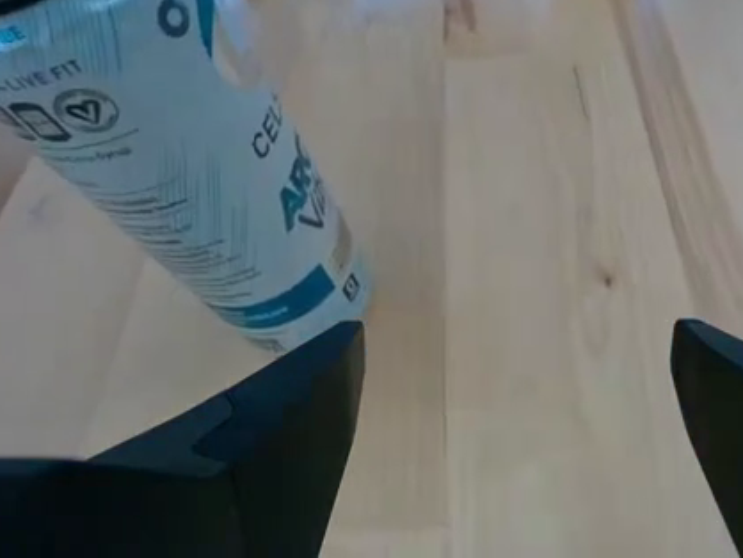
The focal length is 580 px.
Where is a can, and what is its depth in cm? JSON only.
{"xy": [55, 9], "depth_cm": 10.4}
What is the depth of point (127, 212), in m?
0.145
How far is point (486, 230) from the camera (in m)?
0.249
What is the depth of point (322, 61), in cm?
32.9
